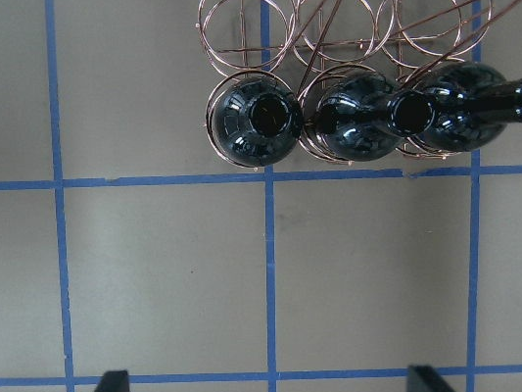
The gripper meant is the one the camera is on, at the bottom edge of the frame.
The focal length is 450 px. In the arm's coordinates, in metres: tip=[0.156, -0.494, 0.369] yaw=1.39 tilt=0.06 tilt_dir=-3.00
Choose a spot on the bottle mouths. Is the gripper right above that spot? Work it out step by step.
Bottle mouths: pixel (254, 122)
Spot straight below the gripper: (248, 249)
Offset right in the picture: about 0.001 m
Offset up in the picture: about 0.107 m
Picture right, in the arm's axes = (cos(yaw), sin(yaw)) = (cos(1.39), sin(1.39)) = (0.180, 0.984)
Picture up, in the arm's axes = (-sin(yaw), cos(yaw)) = (-0.984, 0.180)
Move = offset right * picture right + offset up * picture up = 0.001 * (0.180, 0.984) + 0.107 * (-0.984, 0.180) = (-0.105, 0.020) m
Goal = tip + move = (0.156, -0.494) + (-0.105, 0.020) = (0.051, -0.474) m
Distance to move = sqrt((-0.105)^2 + 0.020^2) = 0.107 m
Lined up (within 0.02 m)? 0.107 >= 0.02, so no
